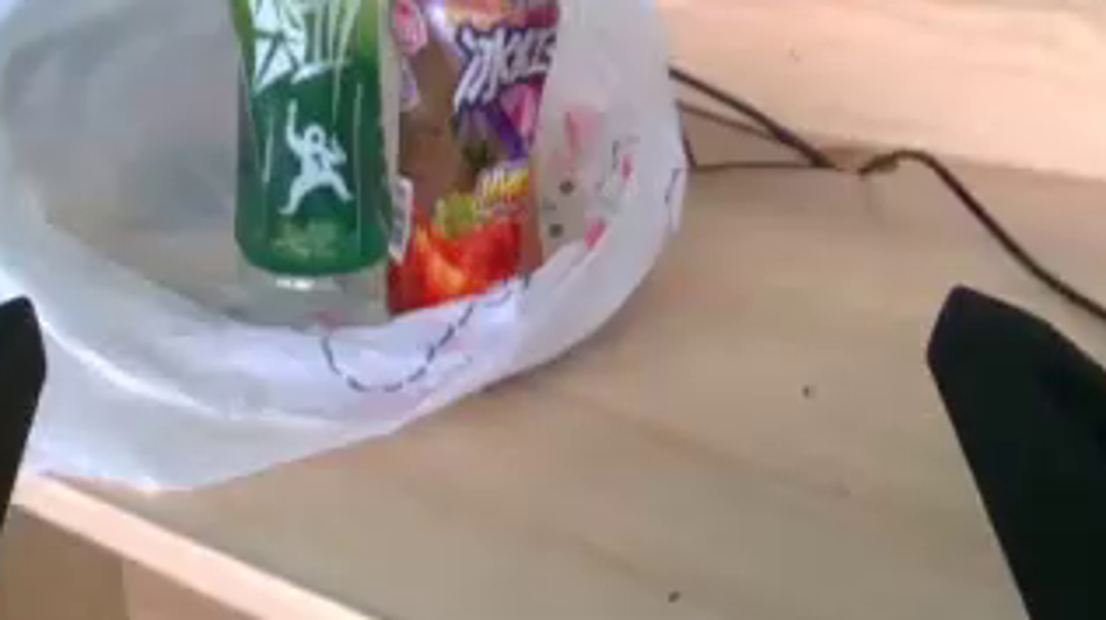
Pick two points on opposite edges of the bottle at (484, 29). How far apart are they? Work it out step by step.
Actual size ≈ 5.7 cm
Edges: (392, 29), (553, 30)
Apparent size = √((553 - 392)² + (30 - 29)²) = 161 px
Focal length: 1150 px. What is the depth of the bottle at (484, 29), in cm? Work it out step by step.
Depth = focal length × actual size / apparent size = 1150 × 5.7 / 161 = 40.7 cm
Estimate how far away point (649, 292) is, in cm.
52.9
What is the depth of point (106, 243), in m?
0.538
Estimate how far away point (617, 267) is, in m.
0.451
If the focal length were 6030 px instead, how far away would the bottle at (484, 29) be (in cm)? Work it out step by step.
Depth = focal length × actual size / apparent size = 6030 × 5.7 / 161 = 213.5 cm
